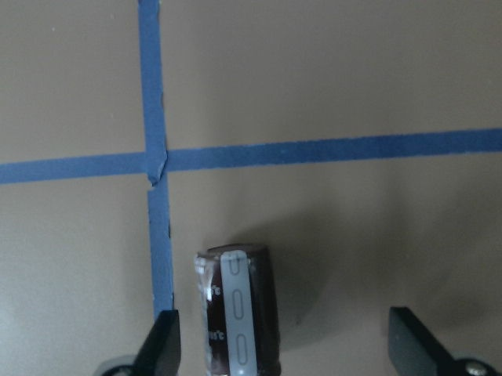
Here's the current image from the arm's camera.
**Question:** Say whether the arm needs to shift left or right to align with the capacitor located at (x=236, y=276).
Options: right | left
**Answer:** left

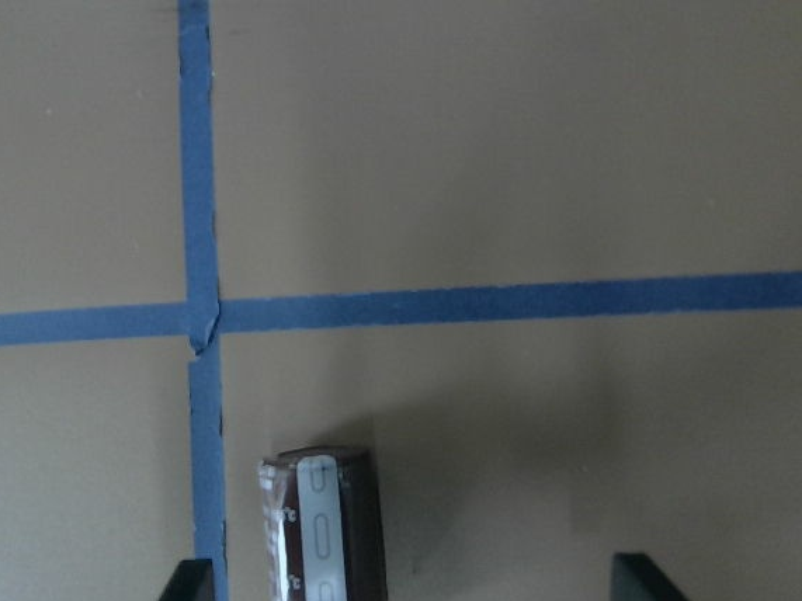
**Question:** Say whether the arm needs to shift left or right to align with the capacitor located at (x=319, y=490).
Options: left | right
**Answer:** left

